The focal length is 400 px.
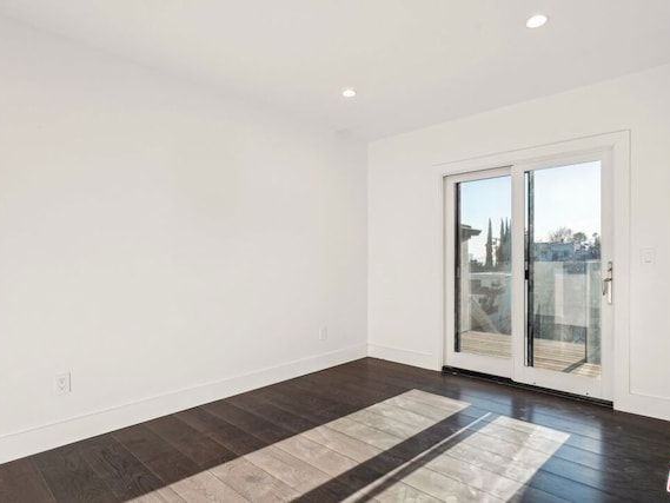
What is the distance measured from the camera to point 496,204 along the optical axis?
12.7 ft

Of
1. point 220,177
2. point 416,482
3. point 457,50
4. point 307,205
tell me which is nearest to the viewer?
point 416,482

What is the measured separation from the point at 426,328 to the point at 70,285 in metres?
3.18

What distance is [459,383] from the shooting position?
12.1 ft

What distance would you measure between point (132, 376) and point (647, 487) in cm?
317

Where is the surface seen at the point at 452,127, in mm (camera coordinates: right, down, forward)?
(1205, -1262, 4030)

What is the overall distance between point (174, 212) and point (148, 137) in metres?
0.57

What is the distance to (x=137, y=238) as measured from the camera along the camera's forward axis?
114 inches

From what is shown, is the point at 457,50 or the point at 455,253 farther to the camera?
the point at 455,253

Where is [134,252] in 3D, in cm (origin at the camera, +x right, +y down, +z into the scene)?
(-143, 1, 290)

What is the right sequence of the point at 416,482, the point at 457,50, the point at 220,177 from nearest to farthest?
the point at 416,482
the point at 457,50
the point at 220,177

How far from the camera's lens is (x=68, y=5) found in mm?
2265

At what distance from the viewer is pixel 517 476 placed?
2.11 metres

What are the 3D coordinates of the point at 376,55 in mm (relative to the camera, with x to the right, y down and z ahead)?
(291, -1367, 2779)

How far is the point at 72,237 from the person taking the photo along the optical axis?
2616 millimetres

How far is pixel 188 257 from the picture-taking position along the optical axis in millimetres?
3193

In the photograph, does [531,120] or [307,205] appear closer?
[531,120]

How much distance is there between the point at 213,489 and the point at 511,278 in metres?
2.98

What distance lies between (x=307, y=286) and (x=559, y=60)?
2.87m

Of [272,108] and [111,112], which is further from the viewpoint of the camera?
[272,108]

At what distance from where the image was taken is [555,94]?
10.9 feet

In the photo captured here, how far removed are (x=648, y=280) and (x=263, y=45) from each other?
322 centimetres

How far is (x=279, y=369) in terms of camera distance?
3808mm
